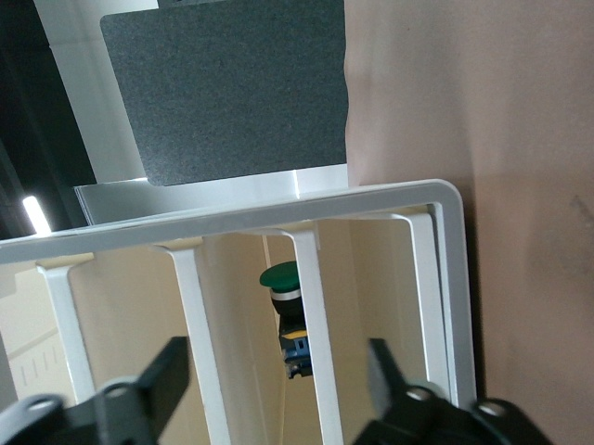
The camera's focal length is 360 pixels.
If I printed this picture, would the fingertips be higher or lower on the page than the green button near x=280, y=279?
lower

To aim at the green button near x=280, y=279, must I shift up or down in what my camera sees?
up

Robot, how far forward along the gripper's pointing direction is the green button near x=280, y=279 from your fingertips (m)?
approximately 0.086 m

